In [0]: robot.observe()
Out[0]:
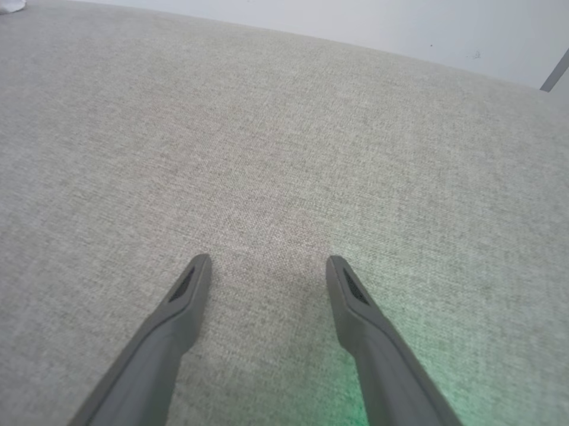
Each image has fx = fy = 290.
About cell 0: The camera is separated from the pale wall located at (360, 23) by 17.0 inches.
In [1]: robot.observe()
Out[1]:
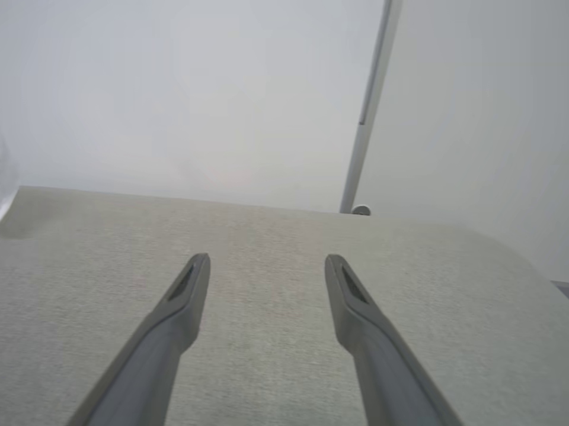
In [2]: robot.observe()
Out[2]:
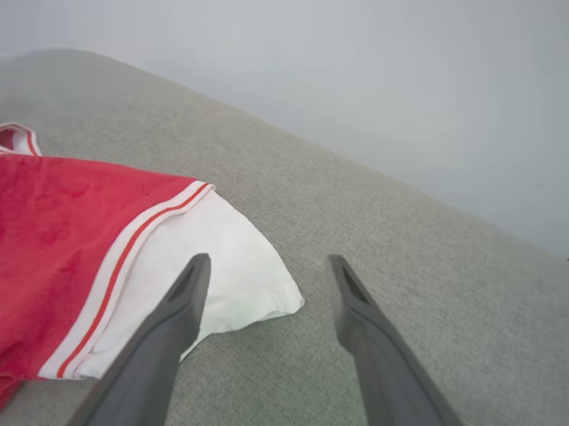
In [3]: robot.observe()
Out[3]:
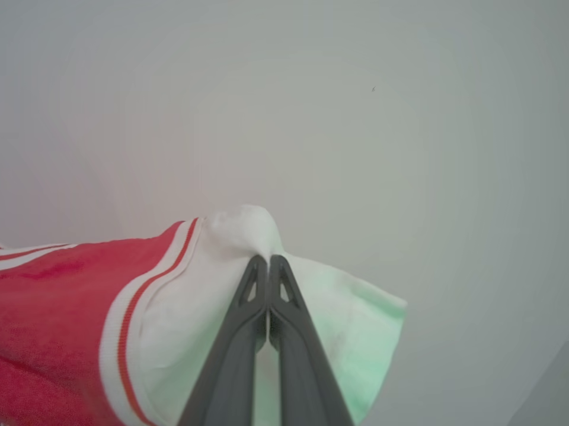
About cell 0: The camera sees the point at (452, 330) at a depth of 4.0 inches.
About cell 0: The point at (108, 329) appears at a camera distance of 3.6 inches.
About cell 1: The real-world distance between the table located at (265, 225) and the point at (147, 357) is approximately 12.4 inches.
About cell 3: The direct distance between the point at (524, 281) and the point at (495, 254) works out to 1.3 inches.
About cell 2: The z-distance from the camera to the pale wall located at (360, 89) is 16.9 inches.
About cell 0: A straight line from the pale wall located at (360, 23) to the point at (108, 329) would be 19.5 inches long.
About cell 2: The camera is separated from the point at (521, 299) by 8.7 inches.
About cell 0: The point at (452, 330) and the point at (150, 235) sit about 4.5 inches from each other.
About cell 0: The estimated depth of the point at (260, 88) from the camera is 7.4 inches.
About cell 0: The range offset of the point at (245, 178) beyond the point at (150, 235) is 0.8 inches.
